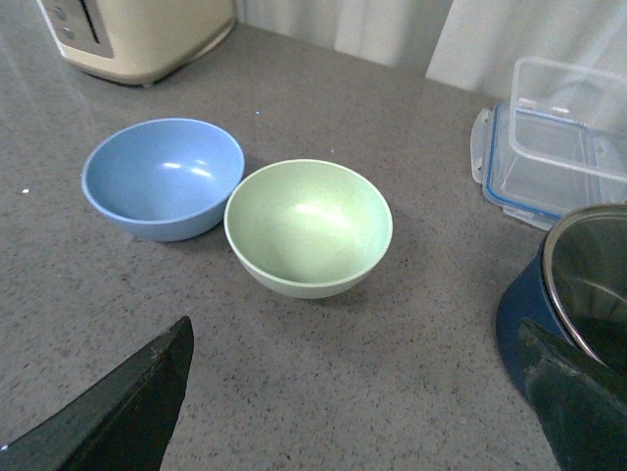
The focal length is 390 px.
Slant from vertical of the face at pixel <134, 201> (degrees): 53 degrees
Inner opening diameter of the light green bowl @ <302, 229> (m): 0.128m
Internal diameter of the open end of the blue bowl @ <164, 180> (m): 0.128m
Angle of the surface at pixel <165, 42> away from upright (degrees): 1 degree
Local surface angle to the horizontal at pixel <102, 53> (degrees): 89 degrees
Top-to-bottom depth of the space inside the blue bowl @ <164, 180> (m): 0.051m
